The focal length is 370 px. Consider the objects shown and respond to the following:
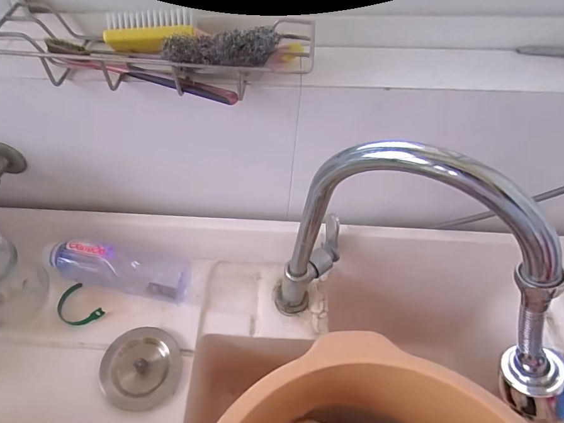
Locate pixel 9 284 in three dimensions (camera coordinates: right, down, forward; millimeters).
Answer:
(-337, 90, 431)

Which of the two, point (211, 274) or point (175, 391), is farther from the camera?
point (211, 274)

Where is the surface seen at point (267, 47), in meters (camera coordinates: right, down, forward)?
(-0.012, -0.125, 0.284)

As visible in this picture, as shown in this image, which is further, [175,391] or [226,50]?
[175,391]

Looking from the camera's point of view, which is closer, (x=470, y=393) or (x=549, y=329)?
(x=470, y=393)

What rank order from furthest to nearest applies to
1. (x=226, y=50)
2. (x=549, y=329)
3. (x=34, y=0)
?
(x=549, y=329)
(x=34, y=0)
(x=226, y=50)

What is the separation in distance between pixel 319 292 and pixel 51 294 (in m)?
0.334

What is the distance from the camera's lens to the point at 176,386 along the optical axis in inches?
15.45

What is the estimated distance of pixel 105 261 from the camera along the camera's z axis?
1.363 feet

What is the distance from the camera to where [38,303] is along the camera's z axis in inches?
16.74

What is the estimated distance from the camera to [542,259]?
21.8 cm

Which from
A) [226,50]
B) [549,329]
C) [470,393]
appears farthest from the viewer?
[549,329]

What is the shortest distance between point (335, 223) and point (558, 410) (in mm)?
240

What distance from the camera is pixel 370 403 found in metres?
0.486

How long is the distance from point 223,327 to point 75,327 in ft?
0.580

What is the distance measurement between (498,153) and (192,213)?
0.399 meters

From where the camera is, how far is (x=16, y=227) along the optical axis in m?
0.467

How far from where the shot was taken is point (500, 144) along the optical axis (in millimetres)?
390

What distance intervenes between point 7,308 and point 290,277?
340mm

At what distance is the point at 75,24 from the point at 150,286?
12.13 inches

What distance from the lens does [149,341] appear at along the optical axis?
396mm

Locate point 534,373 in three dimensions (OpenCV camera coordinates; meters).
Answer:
(0.188, 0.122, 0.300)

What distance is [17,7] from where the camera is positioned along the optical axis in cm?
33.9
